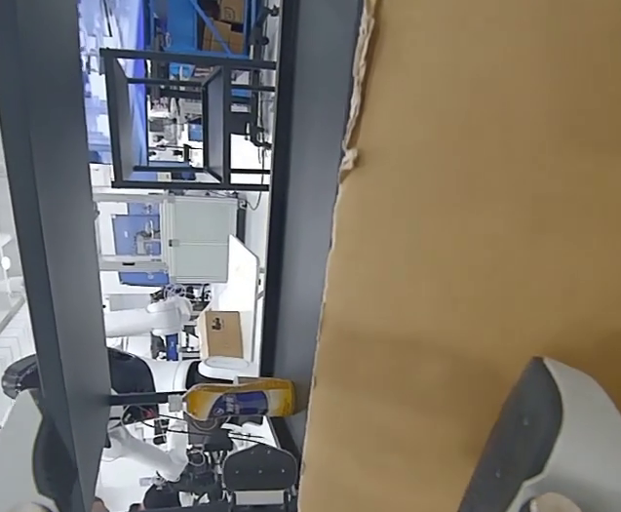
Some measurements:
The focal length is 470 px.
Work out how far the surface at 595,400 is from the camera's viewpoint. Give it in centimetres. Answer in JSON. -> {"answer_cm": 8.4}
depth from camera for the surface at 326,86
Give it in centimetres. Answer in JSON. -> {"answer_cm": 62.4}
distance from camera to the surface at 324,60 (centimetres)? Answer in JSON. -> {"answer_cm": 63.6}
